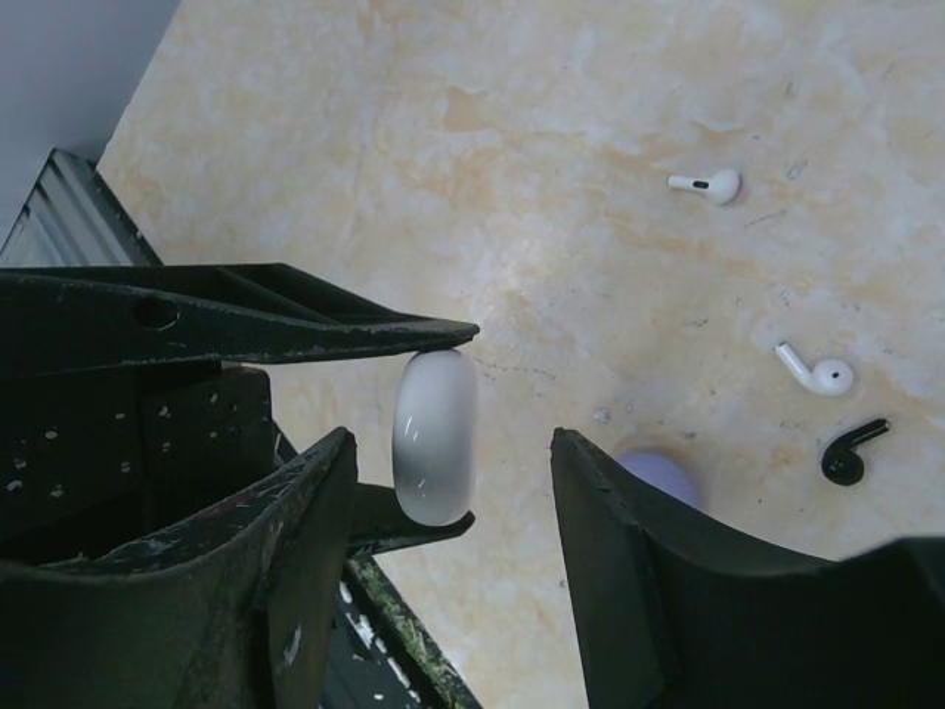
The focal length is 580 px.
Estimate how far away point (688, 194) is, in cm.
28.5
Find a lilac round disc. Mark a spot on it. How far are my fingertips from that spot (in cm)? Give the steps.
Where the fingertips would meet: pixel (457, 438), depth ≈ 14.9 cm
Lilac round disc: pixel (654, 468), depth ≈ 26.6 cm
Forward = object depth - fingertip depth = 26.6 - 14.9 = 11.7 cm
Right of the fingertips ≈ 8.8 cm
Down from the fingertips ≈ 3.0 cm
Distance = √(forward² + right² + down²) = √(11.7² + 8.8² + 3.0²) = 14.9 cm
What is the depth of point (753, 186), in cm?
27.1
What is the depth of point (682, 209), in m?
0.286
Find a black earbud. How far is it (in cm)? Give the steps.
Location: (842, 466)
Edge pixels: (833, 482), (866, 424)
Span in pixels = √((866 - 833)² + (482 - 424)²) = 67 px
True span ≈ 2.8 cm
Depth = focal length × true span / span in pixels = 580 × 2.8 / 67 = 24.2 cm
